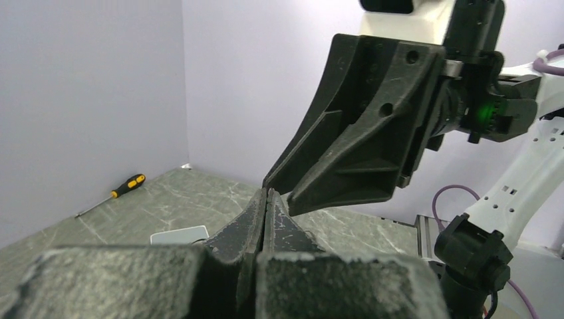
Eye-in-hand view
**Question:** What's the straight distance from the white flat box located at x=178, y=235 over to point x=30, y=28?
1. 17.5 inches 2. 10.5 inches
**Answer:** 1

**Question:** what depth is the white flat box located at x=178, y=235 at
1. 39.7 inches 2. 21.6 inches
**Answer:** 2

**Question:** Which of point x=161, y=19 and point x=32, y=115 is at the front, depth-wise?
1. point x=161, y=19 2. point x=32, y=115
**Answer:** 2

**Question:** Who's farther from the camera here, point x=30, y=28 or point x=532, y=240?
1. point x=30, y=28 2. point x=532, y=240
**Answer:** 2

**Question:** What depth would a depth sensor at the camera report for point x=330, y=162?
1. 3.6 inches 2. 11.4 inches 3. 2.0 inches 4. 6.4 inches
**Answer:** 4

